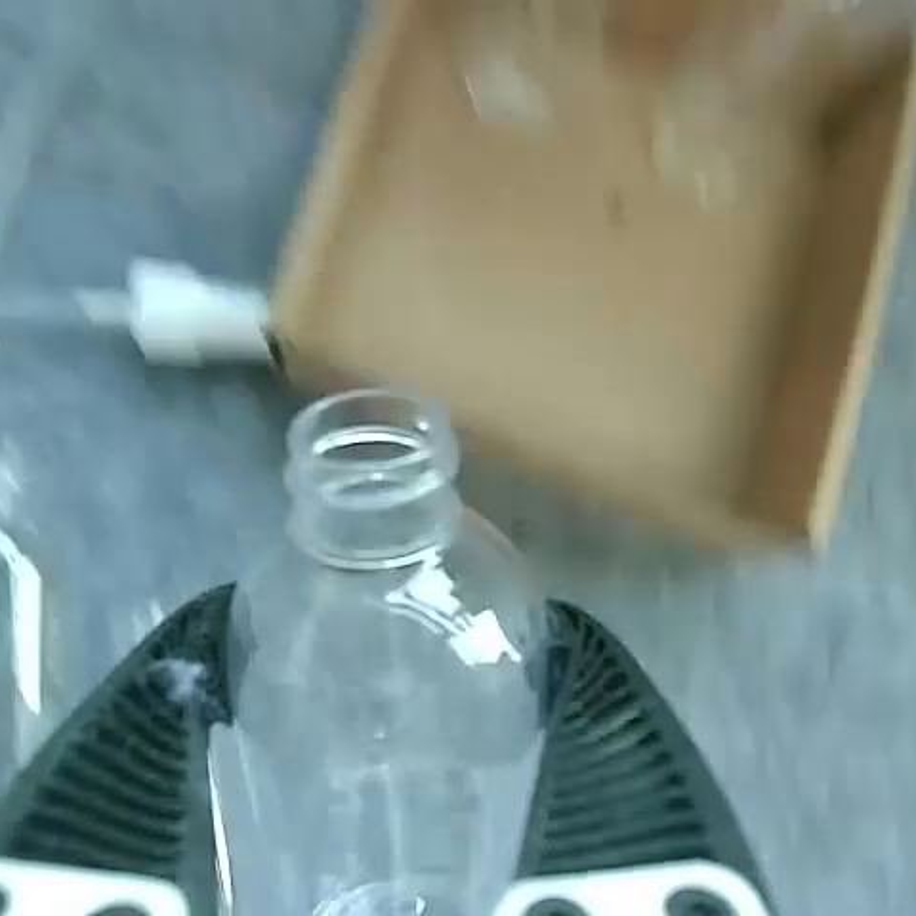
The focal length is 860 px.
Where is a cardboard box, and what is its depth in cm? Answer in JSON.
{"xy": [600, 325], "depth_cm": 27.6}
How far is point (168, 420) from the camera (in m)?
0.261
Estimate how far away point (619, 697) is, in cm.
9.8
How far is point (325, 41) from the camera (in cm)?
29.2
